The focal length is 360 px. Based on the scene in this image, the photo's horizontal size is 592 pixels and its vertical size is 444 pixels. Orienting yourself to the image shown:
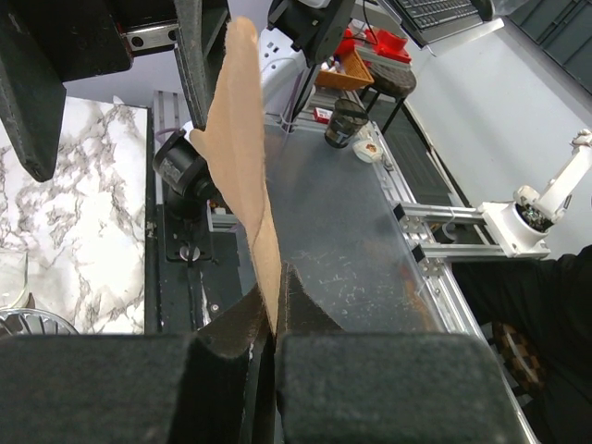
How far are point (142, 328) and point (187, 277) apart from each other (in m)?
0.098

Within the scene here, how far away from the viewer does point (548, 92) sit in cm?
200.8

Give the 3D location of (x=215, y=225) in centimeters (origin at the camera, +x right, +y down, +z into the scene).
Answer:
(-14.3, -0.2, 62.5)

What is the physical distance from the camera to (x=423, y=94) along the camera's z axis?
2845 millimetres

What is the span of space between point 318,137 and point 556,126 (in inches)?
70.20

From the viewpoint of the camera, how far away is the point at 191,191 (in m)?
0.505

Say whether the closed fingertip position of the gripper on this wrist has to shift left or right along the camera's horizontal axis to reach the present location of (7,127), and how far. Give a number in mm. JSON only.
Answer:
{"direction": "left", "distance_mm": 108}

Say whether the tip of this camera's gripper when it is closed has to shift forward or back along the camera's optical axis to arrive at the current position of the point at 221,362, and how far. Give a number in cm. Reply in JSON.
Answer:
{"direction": "back", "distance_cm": 10.7}

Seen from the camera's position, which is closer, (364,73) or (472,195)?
(364,73)

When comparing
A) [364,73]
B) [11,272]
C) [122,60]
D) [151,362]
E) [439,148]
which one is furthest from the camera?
[439,148]

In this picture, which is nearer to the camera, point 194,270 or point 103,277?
point 103,277

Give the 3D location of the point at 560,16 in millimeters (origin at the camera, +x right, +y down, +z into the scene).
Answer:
(1400, -1128, 1927)

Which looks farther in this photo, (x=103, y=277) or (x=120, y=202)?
(x=120, y=202)

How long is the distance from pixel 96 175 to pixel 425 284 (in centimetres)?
64.3

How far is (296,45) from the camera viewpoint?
476mm

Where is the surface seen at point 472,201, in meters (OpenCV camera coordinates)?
(1.182, -0.173, 2.464)

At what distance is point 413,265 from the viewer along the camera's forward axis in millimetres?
757

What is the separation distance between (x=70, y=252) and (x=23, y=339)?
555 mm

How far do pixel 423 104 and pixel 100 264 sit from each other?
284.2 centimetres

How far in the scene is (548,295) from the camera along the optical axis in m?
0.897

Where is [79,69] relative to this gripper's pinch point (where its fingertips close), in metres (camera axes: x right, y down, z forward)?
(-0.112, -0.104, 0.045)

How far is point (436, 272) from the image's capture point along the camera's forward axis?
77.0 cm

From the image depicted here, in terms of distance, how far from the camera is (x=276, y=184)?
0.739 metres

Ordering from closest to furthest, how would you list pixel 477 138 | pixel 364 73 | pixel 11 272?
pixel 11 272
pixel 364 73
pixel 477 138

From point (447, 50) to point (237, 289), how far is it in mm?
513

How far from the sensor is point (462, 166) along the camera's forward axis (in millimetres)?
2528

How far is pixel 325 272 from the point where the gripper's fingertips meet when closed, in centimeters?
51.2
